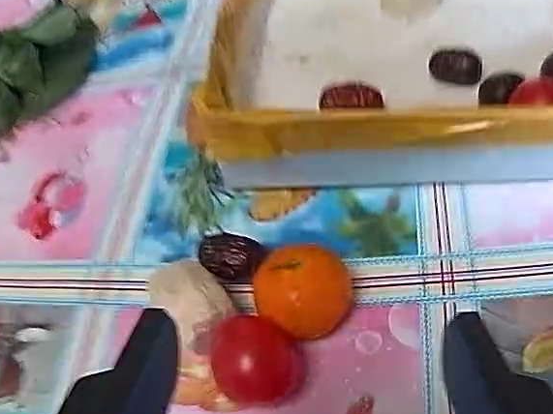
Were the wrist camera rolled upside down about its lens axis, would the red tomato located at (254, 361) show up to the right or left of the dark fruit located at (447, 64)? Right
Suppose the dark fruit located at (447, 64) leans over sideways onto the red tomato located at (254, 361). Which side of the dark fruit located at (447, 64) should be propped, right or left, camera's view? Left
